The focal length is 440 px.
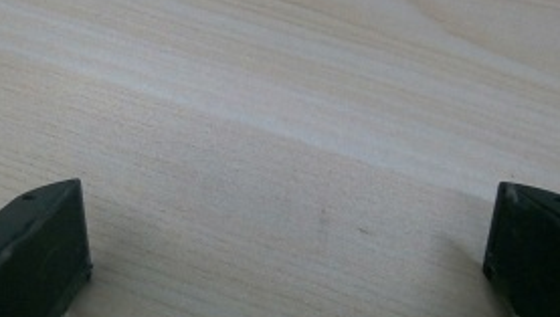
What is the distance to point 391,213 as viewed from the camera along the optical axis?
0.108 meters

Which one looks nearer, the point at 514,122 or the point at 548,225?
the point at 548,225

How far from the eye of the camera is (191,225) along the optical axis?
103 millimetres

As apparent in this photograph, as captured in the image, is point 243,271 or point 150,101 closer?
point 243,271

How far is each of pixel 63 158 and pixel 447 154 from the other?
99 mm

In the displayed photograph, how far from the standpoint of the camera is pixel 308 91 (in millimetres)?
124

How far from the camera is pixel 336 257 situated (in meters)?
0.102

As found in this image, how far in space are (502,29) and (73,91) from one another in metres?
0.129

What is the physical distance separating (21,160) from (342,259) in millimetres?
84

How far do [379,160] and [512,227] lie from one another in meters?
0.039

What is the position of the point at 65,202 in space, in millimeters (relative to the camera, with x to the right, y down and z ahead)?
(-37, 8, 73)

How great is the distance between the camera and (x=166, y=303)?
0.308ft

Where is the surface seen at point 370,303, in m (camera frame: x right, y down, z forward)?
(0.020, 0.032, 0.098)

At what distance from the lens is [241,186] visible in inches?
4.29

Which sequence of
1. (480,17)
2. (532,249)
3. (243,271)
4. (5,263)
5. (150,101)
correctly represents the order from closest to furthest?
(5,263) → (532,249) → (243,271) → (150,101) → (480,17)

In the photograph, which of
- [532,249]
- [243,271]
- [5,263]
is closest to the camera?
[5,263]

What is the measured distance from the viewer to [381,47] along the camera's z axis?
0.134m

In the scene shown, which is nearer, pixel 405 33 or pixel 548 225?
pixel 548 225

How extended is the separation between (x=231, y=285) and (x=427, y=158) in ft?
0.196

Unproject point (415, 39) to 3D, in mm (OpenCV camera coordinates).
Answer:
(41, -36, 136)

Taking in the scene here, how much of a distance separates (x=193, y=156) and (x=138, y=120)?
0.019 metres

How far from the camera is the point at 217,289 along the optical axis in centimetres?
9.6

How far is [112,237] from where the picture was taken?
0.100 m
